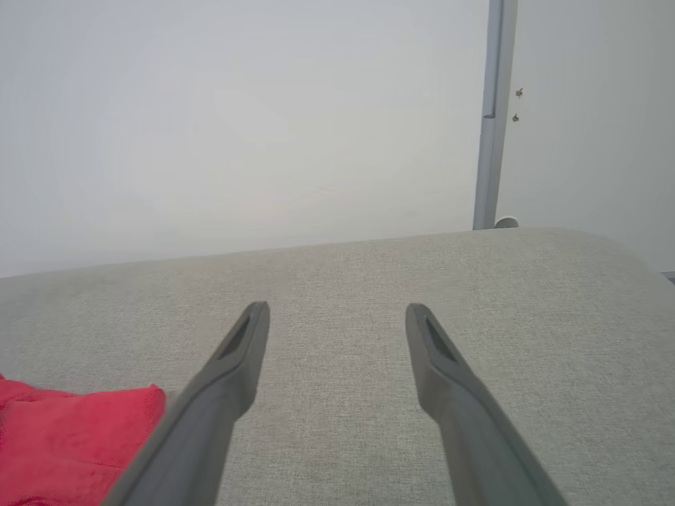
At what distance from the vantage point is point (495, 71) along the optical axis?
0.543m

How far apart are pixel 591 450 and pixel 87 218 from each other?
79.1 cm

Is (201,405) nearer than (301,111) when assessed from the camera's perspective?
Yes

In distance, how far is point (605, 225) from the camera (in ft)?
2.226

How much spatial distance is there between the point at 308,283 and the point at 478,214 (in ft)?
1.288

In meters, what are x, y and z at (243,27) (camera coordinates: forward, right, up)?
(0.472, -0.129, 0.312)

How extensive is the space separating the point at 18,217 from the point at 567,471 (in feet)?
2.966

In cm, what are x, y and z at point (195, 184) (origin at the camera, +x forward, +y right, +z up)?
(60.1, -24.8, 11.9)

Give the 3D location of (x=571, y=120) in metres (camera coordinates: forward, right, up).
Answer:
(0.588, 0.400, 0.226)

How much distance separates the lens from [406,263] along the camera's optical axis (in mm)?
387

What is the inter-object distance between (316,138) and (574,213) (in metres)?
0.516

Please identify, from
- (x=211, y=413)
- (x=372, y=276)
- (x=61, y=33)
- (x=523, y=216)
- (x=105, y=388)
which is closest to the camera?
(x=211, y=413)

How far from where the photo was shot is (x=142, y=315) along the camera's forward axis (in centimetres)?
36.5

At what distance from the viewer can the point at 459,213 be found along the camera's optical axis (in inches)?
23.62

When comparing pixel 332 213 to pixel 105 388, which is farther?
pixel 332 213

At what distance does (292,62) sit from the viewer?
0.499 metres

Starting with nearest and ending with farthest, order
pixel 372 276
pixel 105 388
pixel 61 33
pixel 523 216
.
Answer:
pixel 105 388 → pixel 372 276 → pixel 61 33 → pixel 523 216

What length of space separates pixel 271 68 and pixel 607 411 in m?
0.540

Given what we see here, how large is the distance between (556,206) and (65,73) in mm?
869

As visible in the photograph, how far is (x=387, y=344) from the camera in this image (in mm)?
289

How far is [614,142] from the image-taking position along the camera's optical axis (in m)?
0.602

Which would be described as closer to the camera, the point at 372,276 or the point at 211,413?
the point at 211,413

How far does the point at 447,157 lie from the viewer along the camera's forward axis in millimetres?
554
